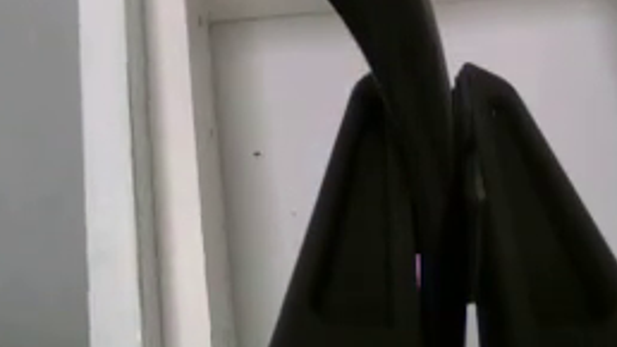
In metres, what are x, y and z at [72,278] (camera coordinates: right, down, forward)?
(-0.229, 0.102, 0.797)

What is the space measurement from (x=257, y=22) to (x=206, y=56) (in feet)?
0.200

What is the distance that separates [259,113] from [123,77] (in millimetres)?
180

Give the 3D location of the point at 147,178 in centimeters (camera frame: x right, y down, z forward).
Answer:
(-5.9, 0.1, 29.6)

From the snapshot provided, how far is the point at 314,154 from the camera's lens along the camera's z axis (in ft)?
1.479

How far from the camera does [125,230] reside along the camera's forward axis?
269mm

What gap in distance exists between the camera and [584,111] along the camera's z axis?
453 mm

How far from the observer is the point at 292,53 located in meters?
0.463

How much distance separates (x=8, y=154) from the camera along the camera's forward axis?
2.708 ft

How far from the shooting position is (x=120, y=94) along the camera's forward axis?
28.1cm

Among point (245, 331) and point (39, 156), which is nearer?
point (245, 331)

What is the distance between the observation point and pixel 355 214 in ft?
0.306

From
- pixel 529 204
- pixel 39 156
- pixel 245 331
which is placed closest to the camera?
pixel 529 204

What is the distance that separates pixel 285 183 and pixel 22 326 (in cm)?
45.0

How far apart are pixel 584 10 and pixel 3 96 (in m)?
0.615

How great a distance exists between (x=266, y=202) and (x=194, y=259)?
0.149 m

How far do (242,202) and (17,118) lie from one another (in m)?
0.471

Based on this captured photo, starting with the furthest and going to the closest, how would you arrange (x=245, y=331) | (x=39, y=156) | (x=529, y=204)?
1. (x=39, y=156)
2. (x=245, y=331)
3. (x=529, y=204)

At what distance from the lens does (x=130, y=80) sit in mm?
285

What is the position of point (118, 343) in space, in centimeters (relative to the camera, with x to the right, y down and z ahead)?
(-6.0, 5.4, 26.1)

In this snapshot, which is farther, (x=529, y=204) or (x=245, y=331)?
(x=245, y=331)

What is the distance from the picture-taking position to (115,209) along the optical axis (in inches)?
10.68
